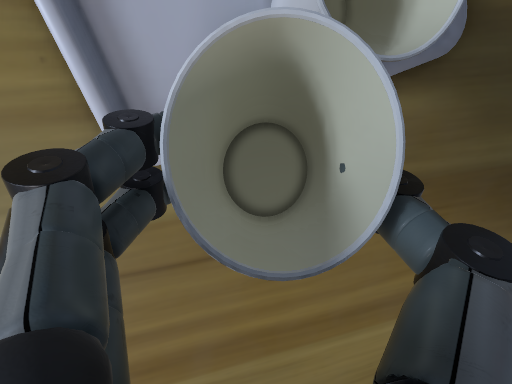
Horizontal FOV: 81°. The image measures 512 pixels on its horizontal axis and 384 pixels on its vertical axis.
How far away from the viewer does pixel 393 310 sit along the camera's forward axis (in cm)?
30.5

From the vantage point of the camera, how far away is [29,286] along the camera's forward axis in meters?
0.045

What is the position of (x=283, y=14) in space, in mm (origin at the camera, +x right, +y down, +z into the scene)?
(8, -52, 87)

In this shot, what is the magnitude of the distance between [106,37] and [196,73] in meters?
0.123

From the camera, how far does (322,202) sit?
0.131 m

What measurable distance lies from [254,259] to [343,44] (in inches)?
2.81

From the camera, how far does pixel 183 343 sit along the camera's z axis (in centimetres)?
24.8

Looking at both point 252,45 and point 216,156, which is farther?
point 216,156

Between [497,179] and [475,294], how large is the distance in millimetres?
303

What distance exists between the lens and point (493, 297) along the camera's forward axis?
6.4 cm

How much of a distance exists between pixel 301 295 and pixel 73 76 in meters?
0.238

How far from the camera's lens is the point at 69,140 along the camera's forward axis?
18.7 cm

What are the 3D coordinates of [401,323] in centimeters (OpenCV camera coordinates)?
(3.2, 2.9, 6.5)

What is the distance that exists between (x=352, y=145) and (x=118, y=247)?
90 millimetres

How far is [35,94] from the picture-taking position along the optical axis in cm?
17.6

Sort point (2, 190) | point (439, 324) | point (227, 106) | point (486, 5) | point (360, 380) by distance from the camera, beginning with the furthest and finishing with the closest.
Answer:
1. point (360, 380)
2. point (486, 5)
3. point (2, 190)
4. point (227, 106)
5. point (439, 324)

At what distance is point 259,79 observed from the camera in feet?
0.397

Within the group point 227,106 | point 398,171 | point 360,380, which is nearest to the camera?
point 398,171

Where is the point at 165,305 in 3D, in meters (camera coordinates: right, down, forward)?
(-0.071, 0.089, 0.235)

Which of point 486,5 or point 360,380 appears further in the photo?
point 360,380

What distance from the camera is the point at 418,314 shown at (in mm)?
63

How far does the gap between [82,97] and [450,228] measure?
20.0 cm

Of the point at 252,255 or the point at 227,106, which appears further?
the point at 227,106
